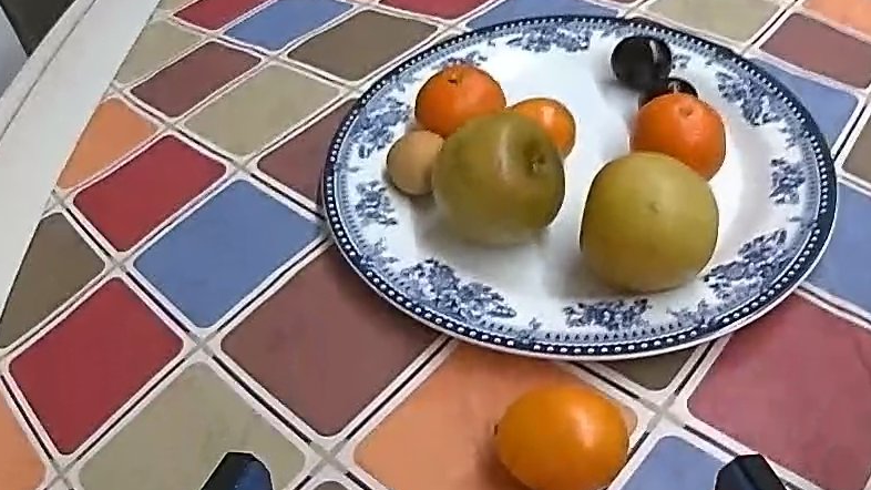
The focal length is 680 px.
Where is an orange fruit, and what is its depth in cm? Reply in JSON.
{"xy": [559, 438], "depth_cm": 18.5}
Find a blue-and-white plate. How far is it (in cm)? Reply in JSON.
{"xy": [534, 297], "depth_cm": 23.9}
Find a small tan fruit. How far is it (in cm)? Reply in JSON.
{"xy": [411, 157], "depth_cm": 27.1}
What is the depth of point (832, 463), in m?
0.197
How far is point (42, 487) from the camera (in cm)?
20.8
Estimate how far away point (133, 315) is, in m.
0.260
